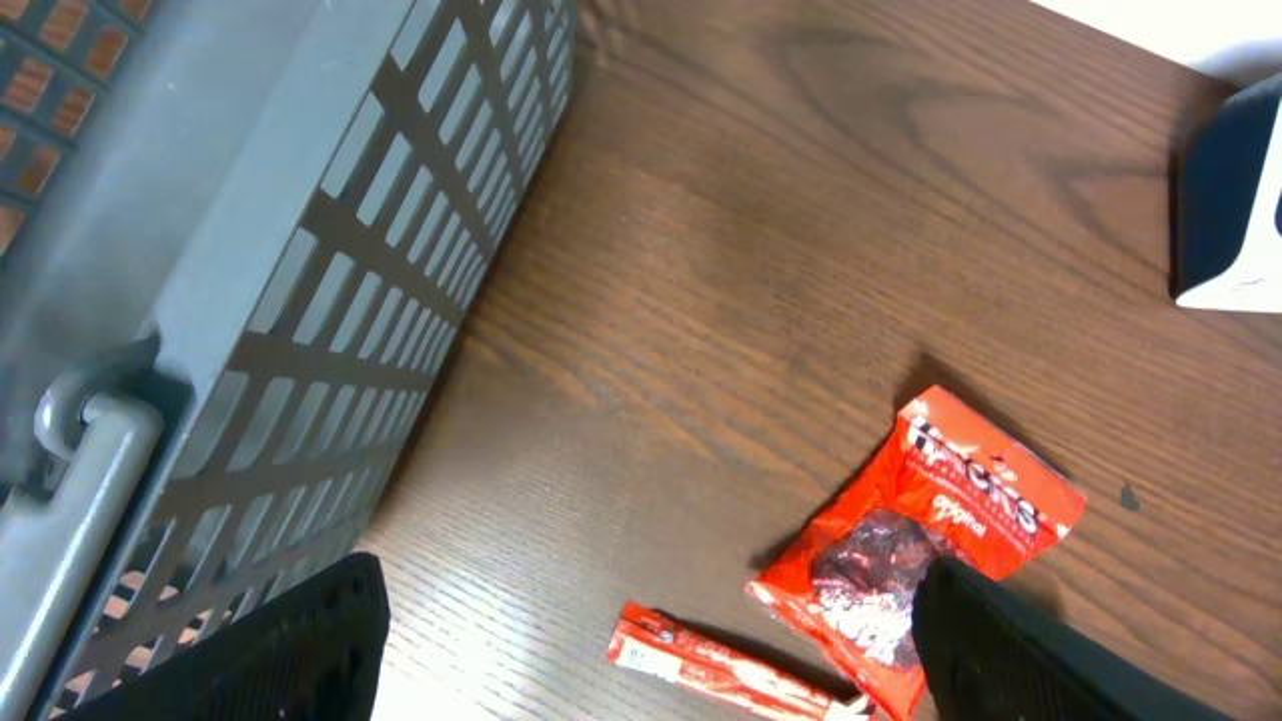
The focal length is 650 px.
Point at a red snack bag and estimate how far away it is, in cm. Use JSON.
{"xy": [954, 493], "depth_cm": 34.8}
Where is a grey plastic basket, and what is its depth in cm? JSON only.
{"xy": [269, 221], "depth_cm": 11.9}
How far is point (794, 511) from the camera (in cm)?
37.6
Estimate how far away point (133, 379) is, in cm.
11.5
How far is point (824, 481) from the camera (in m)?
0.38
